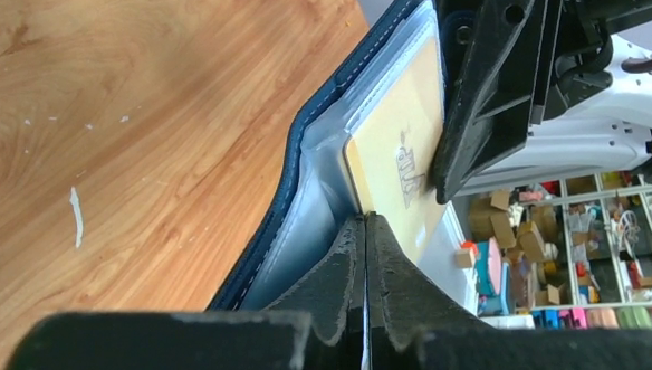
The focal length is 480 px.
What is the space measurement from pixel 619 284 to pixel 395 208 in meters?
4.81

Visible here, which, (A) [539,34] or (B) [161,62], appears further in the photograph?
(B) [161,62]

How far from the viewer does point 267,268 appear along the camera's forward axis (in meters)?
0.11

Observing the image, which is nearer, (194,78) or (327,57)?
(194,78)

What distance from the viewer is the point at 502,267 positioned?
3.97 m

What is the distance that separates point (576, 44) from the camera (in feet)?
0.91

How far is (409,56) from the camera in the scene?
136 mm

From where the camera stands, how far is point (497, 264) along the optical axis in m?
3.92

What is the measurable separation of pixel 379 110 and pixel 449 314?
0.216ft

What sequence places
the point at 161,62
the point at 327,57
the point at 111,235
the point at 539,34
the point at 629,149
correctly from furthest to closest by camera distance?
the point at 327,57 → the point at 629,149 → the point at 161,62 → the point at 111,235 → the point at 539,34

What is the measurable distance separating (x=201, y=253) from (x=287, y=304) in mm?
293

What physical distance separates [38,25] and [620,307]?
465.8cm

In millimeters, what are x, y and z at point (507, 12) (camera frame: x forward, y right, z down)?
(185, 73, -69)

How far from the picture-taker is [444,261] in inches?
34.20

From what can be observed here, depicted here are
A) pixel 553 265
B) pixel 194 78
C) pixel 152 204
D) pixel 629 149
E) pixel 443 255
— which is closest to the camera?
pixel 152 204

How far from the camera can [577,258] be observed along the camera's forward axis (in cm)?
450.4

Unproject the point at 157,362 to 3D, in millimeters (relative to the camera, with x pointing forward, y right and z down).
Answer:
(33, -11, 12)

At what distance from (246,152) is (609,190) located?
535.2 centimetres

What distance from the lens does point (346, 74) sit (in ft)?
0.41

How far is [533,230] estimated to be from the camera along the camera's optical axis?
4297 millimetres

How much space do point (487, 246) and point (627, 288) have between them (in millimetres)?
1393

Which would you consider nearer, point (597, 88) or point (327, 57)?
point (597, 88)

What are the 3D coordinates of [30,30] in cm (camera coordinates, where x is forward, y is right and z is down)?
(27.6, -16.2, -8.5)
